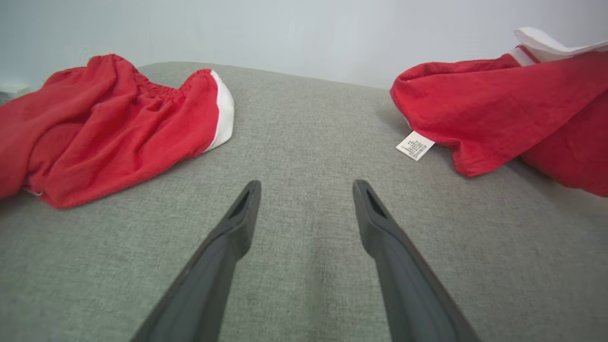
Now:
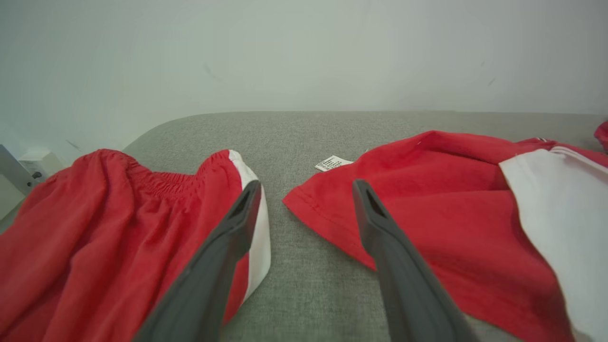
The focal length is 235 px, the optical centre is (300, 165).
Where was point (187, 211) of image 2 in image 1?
[175, 102]
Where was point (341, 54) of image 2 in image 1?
[316, 32]
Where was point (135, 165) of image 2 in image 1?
[136, 71]
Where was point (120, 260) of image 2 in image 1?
[126, 117]
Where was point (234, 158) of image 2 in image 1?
[215, 74]
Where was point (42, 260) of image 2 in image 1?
[73, 102]
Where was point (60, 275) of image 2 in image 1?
[84, 115]
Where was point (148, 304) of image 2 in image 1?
[146, 138]
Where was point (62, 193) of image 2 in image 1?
[80, 77]
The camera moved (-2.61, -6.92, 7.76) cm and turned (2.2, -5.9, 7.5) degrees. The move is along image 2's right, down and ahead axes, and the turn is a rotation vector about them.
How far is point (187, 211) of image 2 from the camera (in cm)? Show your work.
Match in image 1: (175, 102)
Lens distortion: small
Corrected for the turn = (175, 102) rotated by (-2.2, 5.9, -7.5) degrees = (199, 129)
Shift in y = 129 - 211 = -82 px
Pixels from centre = 129 - 165 = -36 px
Depth = (focal length · move down - pixels from centre · move ahead) / shift = (235 · (-6.92) - (-36) · 7.76) / (-82) = (-1626.2 - (-279.36)) / (-82) = -1346.84 / (-82) = 16.4 cm
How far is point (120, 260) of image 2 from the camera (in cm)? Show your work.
Match in image 1: (126, 117)
Lens distortion: small
Corrected for the turn = (126, 117) rotated by (-2.2, 5.9, -7.5) degrees = (158, 149)
Shift in y = 149 - 260 = -111 px
Pixels from centre = 149 - 165 = -16 px
Depth = (focal length · move down - pixels from centre · move ahead) / shift = (235 · (-6.92) - (-16) · 7.76) / (-111) = (-1626.2 - (-124.16)) / (-111) = -1502.04 / (-111) = 13.5 cm
